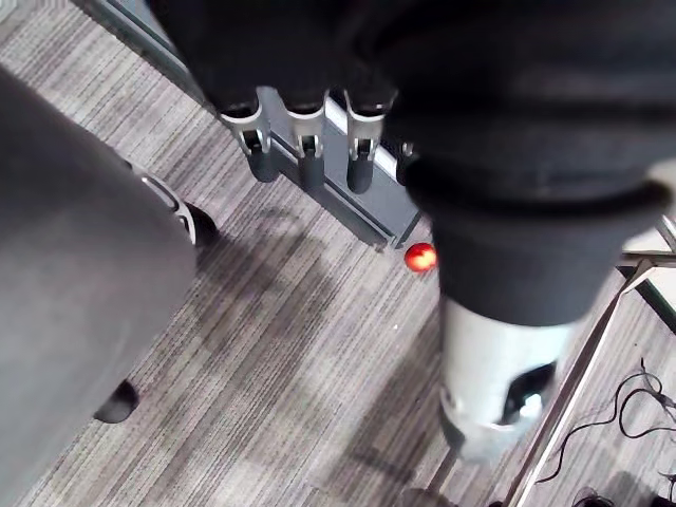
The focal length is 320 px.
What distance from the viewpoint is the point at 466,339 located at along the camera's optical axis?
101 mm

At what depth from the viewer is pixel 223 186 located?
544 millimetres

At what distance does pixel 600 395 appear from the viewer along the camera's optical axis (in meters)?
0.774

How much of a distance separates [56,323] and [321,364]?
20.47 inches

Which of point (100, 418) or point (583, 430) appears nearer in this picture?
point (100, 418)

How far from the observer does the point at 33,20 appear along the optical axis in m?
0.469

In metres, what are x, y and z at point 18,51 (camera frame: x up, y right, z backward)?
(0.317, -0.493, -0.465)

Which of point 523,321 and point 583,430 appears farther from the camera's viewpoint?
point 583,430

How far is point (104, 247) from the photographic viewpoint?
12.5cm

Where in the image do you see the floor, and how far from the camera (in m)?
(265, 350), 0.570 m

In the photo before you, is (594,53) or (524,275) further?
(524,275)

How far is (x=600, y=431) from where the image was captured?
779mm

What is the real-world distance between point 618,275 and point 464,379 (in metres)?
0.900

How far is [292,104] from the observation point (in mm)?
123

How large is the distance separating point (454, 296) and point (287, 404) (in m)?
0.564

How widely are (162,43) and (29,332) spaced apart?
448 millimetres

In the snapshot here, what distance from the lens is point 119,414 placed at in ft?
1.659

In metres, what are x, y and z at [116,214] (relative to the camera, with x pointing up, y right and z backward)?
(0.020, -0.097, -0.134)
